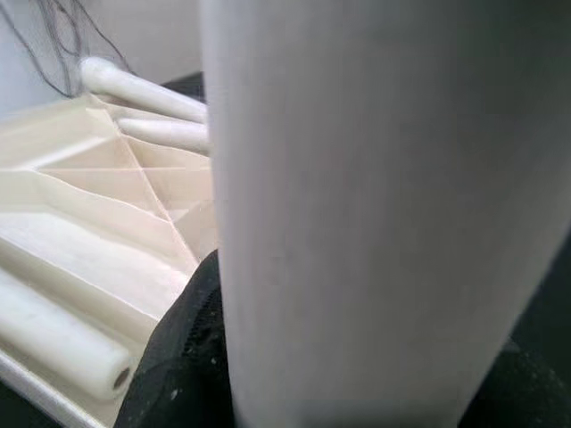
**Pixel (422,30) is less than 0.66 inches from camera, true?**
Nope.

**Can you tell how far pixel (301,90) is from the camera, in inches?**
It's roughly 1.7 inches from the lens.

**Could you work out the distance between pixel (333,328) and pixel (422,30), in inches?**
Roughly 1.6 inches.

